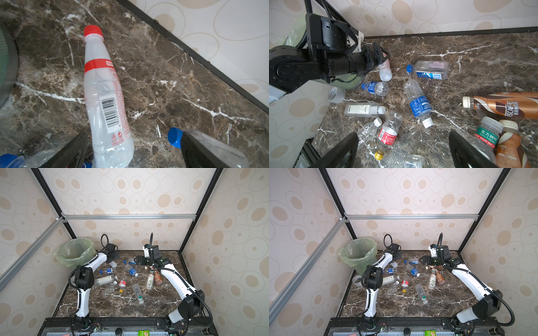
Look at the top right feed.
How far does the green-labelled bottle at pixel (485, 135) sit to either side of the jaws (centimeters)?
19.9 cm right

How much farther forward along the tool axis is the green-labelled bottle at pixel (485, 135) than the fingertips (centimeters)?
around 8.4 cm

